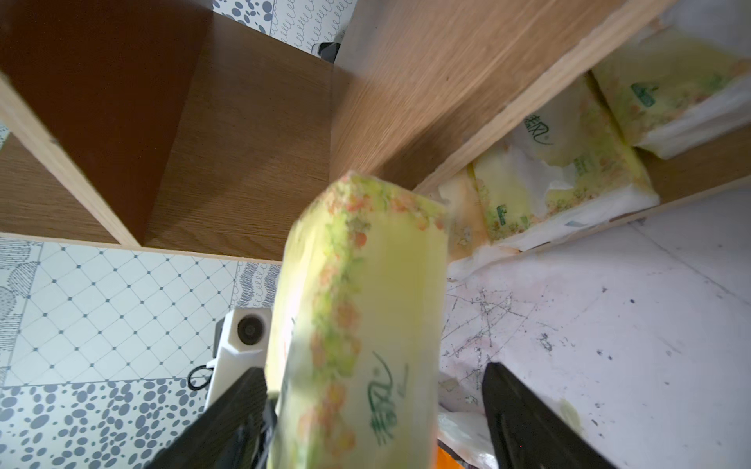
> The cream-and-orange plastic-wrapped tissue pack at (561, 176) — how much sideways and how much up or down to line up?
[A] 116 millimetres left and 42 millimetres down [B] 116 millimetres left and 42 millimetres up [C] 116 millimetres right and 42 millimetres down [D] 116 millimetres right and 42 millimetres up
D
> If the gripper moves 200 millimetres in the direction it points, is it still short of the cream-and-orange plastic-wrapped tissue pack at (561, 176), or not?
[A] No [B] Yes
A
